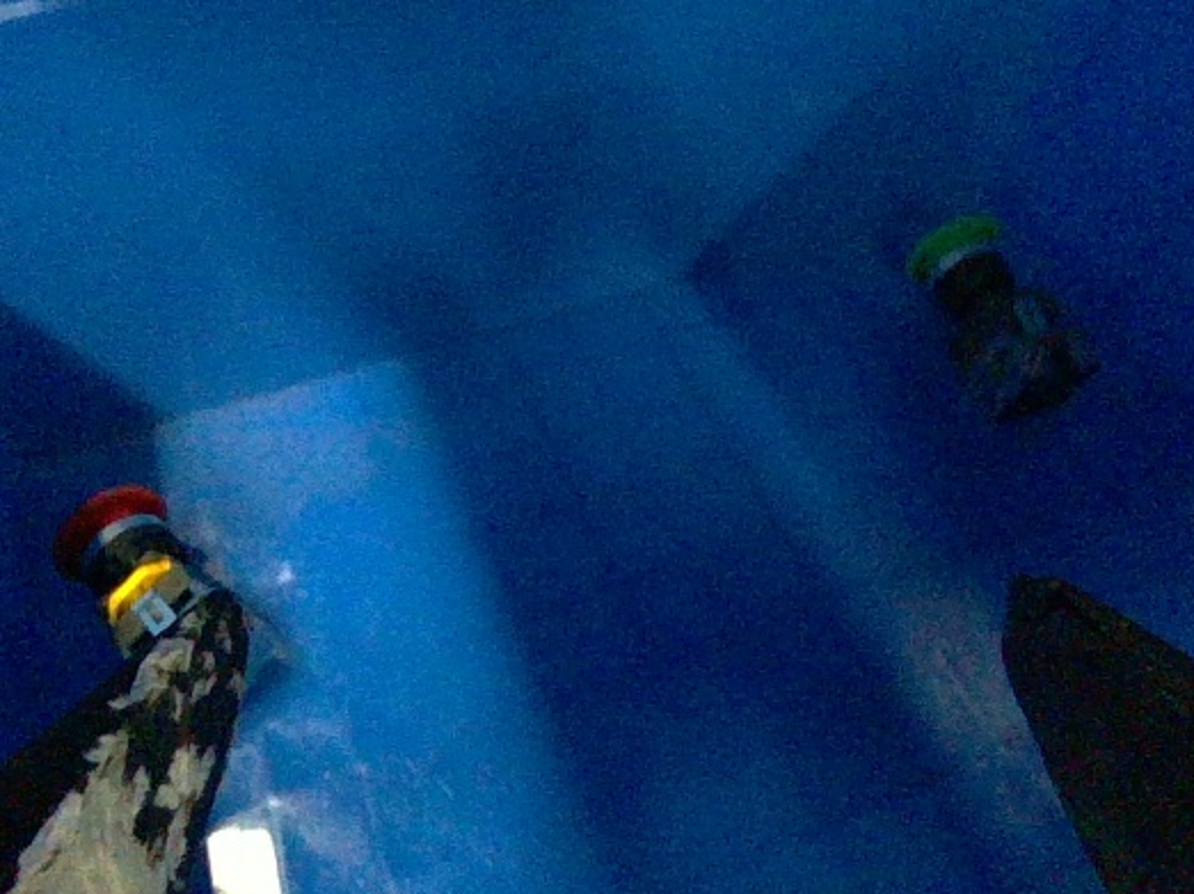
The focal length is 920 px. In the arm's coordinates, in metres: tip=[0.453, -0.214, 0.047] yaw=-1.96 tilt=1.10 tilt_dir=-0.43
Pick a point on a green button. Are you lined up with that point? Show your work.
Green button: at (991, 309)
Where the gripper would land, going straight down: (555, 846)
Offset right in the picture ~ 0.163 m
Offset up in the picture ~ 0.174 m
Picture right, in the arm's axes = (cos(yaw), sin(yaw)) = (cos(-1.96), sin(-1.96)) = (-0.379, -0.925)
Picture up, in the arm's axes = (-sin(yaw), cos(yaw)) = (0.925, -0.379)
Move = offset right * picture right + offset up * picture up = 0.163 * (-0.379, -0.925) + 0.174 * (0.925, -0.379) = (0.099, -0.217) m
Target = tip + move = (0.453, -0.214) + (0.099, -0.217) = (0.552, -0.431) m
Length of the move = sqrt(0.099**2 + (-0.217)**2) = 0.239 m
Lined up (within 0.02 m)? 0.239 >= 0.02, so no
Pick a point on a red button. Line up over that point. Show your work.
Red button: at (124, 538)
Where the gripper would land, going straight down: (555, 846)
Offset right in the picture ~ -0.128 m
Offset up in the picture ~ 0.082 m
Picture right, in the arm's axes = (cos(yaw), sin(yaw)) = (cos(-1.96), sin(-1.96)) = (-0.379, -0.925)
Picture up, in the arm's axes = (-sin(yaw), cos(yaw)) = (0.925, -0.379)
Move = offset right * picture right + offset up * picture up = -0.128 * (-0.379, -0.925) + 0.082 * (0.925, -0.379) = (0.124, 0.087) m
Target = tip + move = (0.453, -0.214) + (0.124, 0.087) = (0.577, -0.127) m
Length of the move = sqrt(0.124**2 + 0.087**2) = 0.151 m
Lined up to begin with (within 0.02 m)? 0.151 >= 0.02, so no
